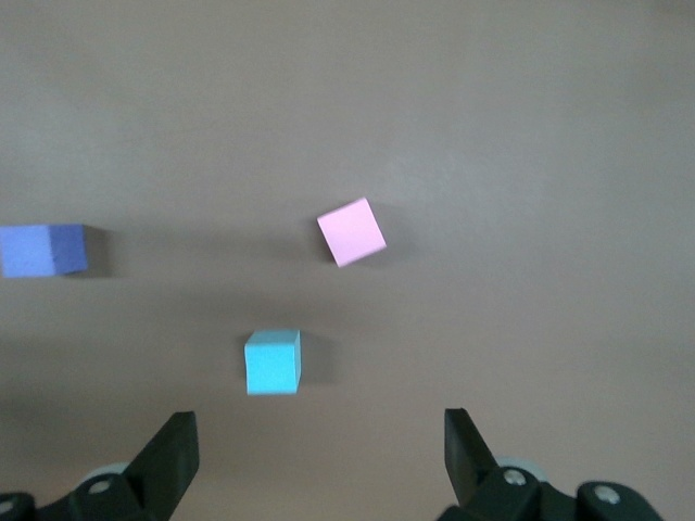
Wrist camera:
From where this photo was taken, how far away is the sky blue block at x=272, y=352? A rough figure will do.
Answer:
49cm.
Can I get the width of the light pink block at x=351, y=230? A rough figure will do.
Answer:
6cm.
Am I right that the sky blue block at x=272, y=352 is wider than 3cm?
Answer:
Yes.
